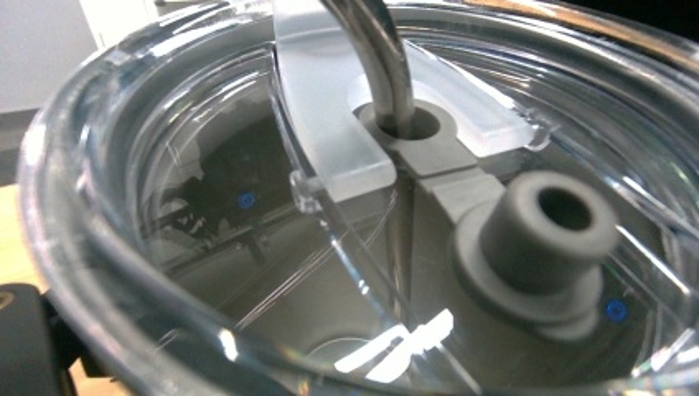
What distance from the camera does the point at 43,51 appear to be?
1.28 meters

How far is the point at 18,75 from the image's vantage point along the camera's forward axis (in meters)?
1.28
